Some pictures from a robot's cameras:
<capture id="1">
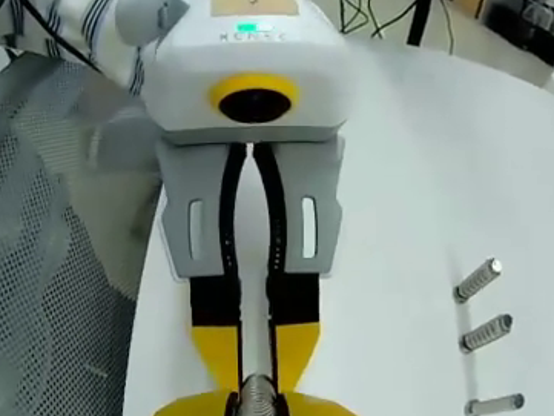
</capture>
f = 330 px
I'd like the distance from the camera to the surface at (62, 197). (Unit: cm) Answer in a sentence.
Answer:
The distance from the camera to the surface at (62, 197) is 23.1 cm.
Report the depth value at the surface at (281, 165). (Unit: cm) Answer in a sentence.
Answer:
From the viewpoint of this photo, the surface at (281, 165) is 14.3 cm away.
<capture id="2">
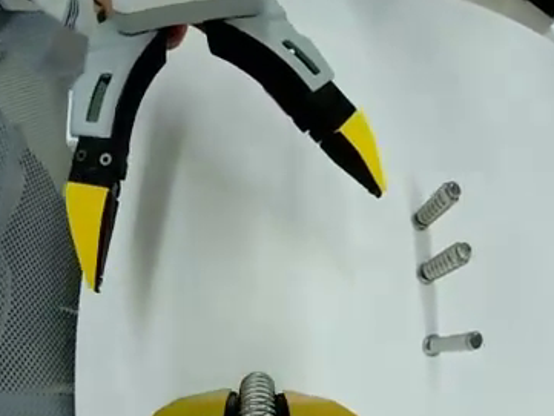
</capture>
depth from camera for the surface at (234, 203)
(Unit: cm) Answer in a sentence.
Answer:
From the look of it, the surface at (234, 203) is 25.0 cm from the camera.
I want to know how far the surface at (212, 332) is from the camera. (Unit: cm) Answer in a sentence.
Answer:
In this image, the depth of the surface at (212, 332) is roughly 20.7 cm.
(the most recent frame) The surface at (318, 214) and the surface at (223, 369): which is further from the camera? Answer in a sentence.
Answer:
Given the surface at (318, 214) and the surface at (223, 369), the farther one from the lens is the surface at (318, 214).
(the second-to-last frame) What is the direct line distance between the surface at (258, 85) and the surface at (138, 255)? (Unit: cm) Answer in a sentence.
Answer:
The real-world distance between the surface at (258, 85) and the surface at (138, 255) is approximately 25.0 cm.
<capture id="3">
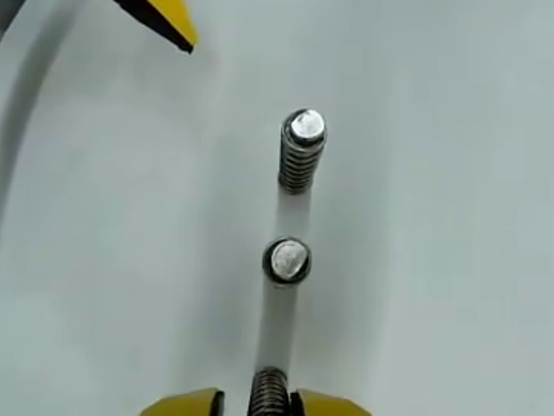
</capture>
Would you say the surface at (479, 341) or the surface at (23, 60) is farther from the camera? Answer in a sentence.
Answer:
As for the surface at (479, 341) and the surface at (23, 60), the farther away is the surface at (23, 60).
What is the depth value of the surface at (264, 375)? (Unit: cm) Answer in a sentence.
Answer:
The range from the camera to the surface at (264, 375) is 13.0 cm.
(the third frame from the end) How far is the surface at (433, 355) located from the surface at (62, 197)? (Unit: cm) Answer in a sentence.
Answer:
Between the surface at (433, 355) and the surface at (62, 197), the distance is 33.0 cm.
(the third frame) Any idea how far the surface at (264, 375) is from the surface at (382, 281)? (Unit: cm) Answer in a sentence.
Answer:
In the real scene, the surface at (264, 375) and the surface at (382, 281) are separated by 7.1 cm, point to point.
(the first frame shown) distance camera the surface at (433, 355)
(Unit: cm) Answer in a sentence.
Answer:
Looking through the camera, the surface at (433, 355) is about 21.6 cm away.
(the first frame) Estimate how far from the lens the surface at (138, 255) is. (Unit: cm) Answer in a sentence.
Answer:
From where the picture was taken, the surface at (138, 255) is about 28.8 cm away.
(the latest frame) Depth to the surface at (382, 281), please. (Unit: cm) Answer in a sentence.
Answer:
The range from the camera to the surface at (382, 281) is 14.9 cm.
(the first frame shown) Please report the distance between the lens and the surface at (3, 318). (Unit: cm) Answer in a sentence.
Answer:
The range from the camera to the surface at (3, 318) is 14.8 cm.
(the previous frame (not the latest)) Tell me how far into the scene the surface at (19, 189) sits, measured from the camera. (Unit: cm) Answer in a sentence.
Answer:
Along the camera's viewing axis, the surface at (19, 189) is 21.0 cm out.
